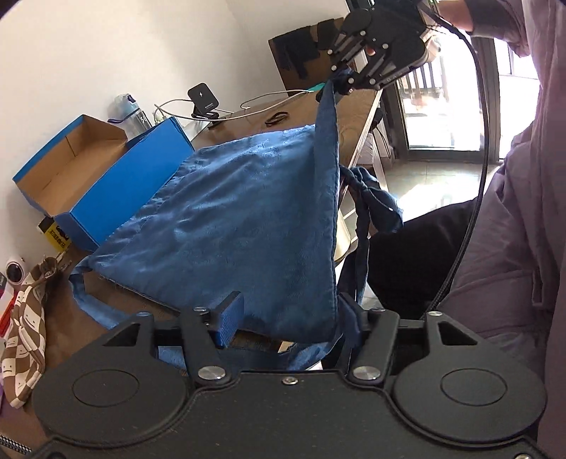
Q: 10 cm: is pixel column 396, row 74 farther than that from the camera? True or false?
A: True
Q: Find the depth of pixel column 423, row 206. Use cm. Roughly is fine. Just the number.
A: 112
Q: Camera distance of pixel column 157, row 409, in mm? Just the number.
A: 42
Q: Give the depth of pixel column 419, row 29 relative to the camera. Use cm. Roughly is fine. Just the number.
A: 20
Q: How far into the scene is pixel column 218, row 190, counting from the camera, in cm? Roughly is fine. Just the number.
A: 30
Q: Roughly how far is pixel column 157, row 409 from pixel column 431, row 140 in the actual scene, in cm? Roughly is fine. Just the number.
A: 162
